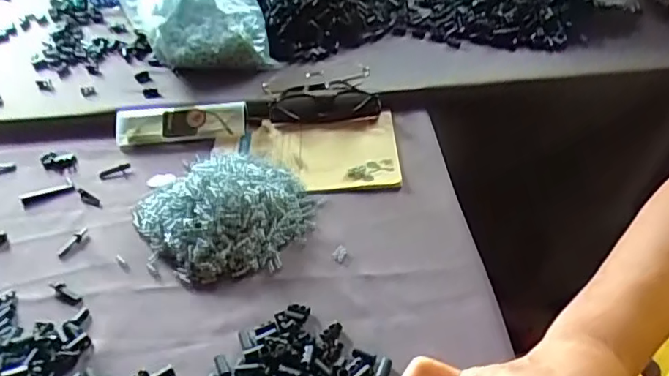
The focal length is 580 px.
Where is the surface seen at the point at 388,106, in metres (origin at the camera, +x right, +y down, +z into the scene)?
(0.065, -0.099, 0.700)

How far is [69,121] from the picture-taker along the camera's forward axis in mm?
737

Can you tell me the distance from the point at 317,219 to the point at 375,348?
0.509ft

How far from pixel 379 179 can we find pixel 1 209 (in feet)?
1.341

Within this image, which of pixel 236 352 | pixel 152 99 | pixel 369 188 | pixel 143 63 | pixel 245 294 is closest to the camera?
pixel 236 352

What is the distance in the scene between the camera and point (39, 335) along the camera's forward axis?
1.577 feet

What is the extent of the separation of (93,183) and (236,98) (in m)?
0.199

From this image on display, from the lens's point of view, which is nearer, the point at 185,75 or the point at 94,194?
the point at 94,194

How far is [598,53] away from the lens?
2.547 feet

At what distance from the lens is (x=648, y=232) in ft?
1.341

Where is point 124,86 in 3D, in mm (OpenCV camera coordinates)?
(-280, -135, 770)

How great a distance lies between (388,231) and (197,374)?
0.694ft

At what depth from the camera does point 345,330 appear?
46.9cm

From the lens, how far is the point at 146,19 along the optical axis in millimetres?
816

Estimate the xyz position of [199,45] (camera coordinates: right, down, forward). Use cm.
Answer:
(-17.8, -18.8, 76.4)

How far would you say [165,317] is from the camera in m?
0.500

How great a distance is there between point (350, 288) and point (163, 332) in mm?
163

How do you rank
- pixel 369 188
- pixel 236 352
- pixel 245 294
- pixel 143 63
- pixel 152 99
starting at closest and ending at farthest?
pixel 236 352
pixel 245 294
pixel 369 188
pixel 152 99
pixel 143 63

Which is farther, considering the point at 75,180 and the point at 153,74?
the point at 153,74

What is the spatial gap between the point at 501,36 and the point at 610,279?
19.32 inches

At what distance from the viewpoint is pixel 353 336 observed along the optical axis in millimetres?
466

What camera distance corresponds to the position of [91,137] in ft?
2.389

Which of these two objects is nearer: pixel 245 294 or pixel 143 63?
pixel 245 294
